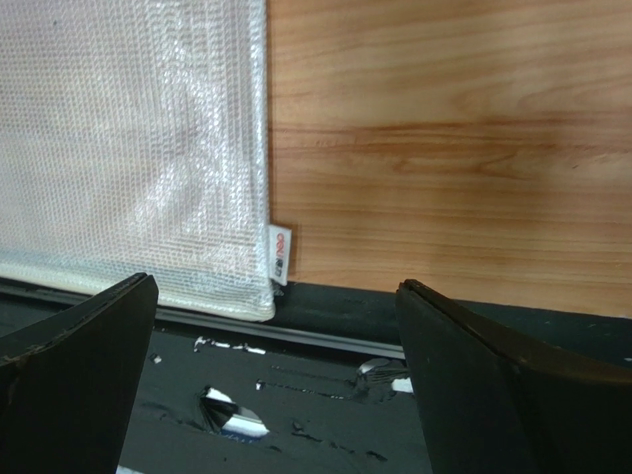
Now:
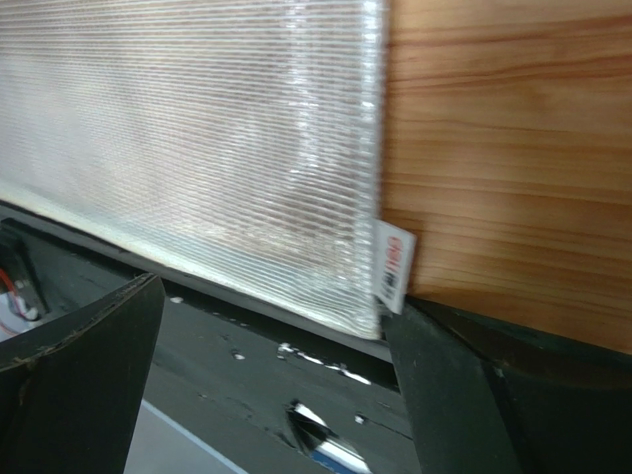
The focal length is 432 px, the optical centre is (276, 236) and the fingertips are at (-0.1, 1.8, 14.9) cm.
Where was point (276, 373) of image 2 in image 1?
[190, 366]
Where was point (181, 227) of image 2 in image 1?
[110, 255]
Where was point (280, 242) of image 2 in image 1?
[192, 253]
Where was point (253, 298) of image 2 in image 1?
[168, 305]
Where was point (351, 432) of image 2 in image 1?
[251, 400]
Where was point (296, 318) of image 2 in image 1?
[206, 315]
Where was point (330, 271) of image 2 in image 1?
[233, 269]
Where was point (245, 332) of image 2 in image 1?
[164, 336]
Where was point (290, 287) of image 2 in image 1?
[198, 289]
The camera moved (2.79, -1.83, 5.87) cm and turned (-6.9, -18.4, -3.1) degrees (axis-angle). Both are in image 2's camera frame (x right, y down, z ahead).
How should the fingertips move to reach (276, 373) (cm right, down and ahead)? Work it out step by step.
Match in image 1: (190, 366)
Lens distortion: small
With the camera's turn undone = (190, 366) rotated by (6.9, 18.4, 3.1) degrees = (325, 308)
Disparity in y = 308 - 373 = -65 px
Pixels from centre = 308 - 236 = 72 px
Depth = (focal length * move down - pixels from centre * move ahead) / disparity = (432 * (-1.83) - 72 * 5.87) / (-65) = (-790.56 - 422.64) / (-65) = -1213.2 / (-65) = 18.7 cm
Right of the camera = (x - centre x) * depth / focal length = (276 - 276) * 18.7 / 432 = 0.0 cm
Down from the camera = (y - centre y) * depth / focal length = (373 - 236) * 18.7 / 432 = 5.9 cm
Offset = (right, down, depth) - fingertips = (0.0, 5.9, 18.7) - (-0.1, 1.8, 14.9) = (0.1, 4.1, 3.8) cm
Would the fingertips close on that exact spot? no
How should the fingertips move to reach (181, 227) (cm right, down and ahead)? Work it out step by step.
Match in image 1: (110, 255)
Lens distortion: small
With the camera's turn undone = (110, 255) rotated by (6.9, 18.4, 3.1) degrees = (257, 198)
Disparity in x = 257 - 181 = 76 px
Pixels from centre = 257 - 276 = -19 px
Depth = (focal length * move right - pixels from centre * move ahead) / disparity = (432 * 2.79 - (-19) * 5.87) / 76 = (1205.28 - (-111.53)) / 76 = 1316.81 / 76 = 17.3 cm
Right of the camera = (x - centre x) * depth / focal length = (181 - 276) * 17.3 / 432 = -3.8 cm
Down from the camera = (y - centre y) * depth / focal length = (227 - 236) * 17.3 / 432 = -0.4 cm
Offset = (right, down, depth) - fingertips = (-3.8, -0.4, 17.3) - (-0.1, 1.8, 14.9) = (-3.7, -2.2, 2.4) cm
Would the fingertips close on that exact spot? no
